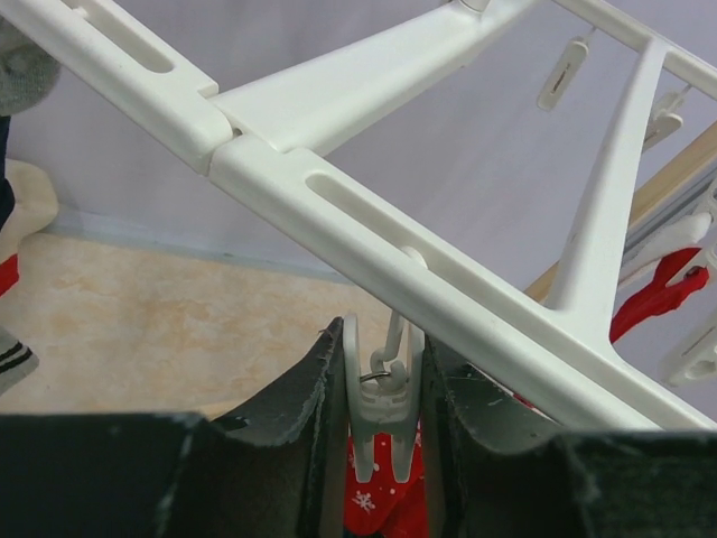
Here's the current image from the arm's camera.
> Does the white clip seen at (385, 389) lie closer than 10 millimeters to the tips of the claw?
No.
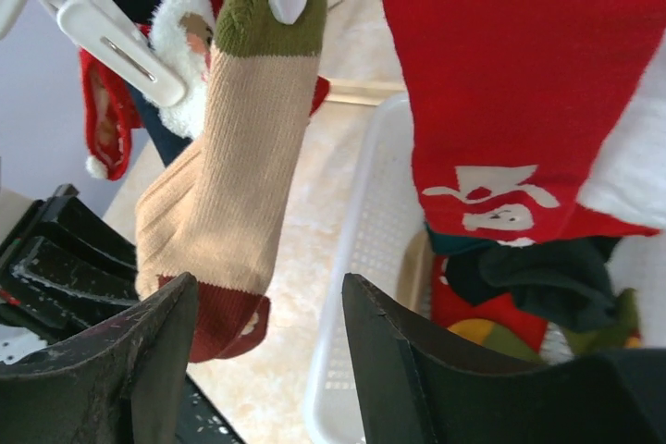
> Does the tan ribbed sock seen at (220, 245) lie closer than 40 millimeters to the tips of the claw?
Yes.
